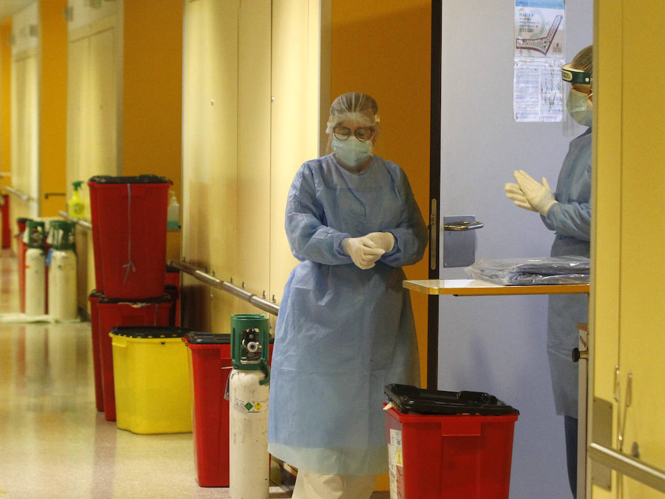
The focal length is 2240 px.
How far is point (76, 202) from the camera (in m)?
18.156
